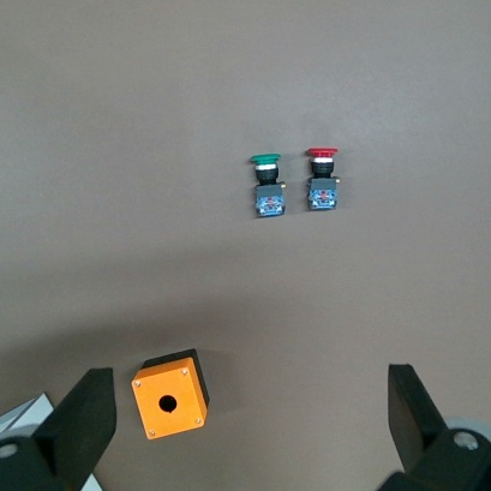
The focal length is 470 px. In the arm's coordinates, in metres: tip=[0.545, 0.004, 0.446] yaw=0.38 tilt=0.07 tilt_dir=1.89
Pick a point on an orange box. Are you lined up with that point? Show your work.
Orange box: at (168, 385)
Going straight down, the gripper lands at: (269, 232)
Offset right in the picture ~ -0.125 m
Offset up in the picture ~ -0.180 m
Picture right, in the arm's axes = (cos(yaw), sin(yaw)) = (cos(0.38), sin(0.38)) = (0.929, 0.371)
Picture up, in the arm's axes = (-sin(yaw), cos(yaw)) = (-0.371, 0.929)
Move = offset right * picture right + offset up * picture up = -0.125 * (0.929, 0.371) + (-0.180) * (-0.371, 0.929) = (-0.049, -0.214) m
Target = tip + move = (0.545, 0.004) + (-0.049, -0.214) = (0.496, -0.210) m
Distance to move = sqrt((-0.049)**2 + (-0.214)**2) = 0.220 m
Lined up (within 0.02 m)? 0.220 >= 0.02, so no
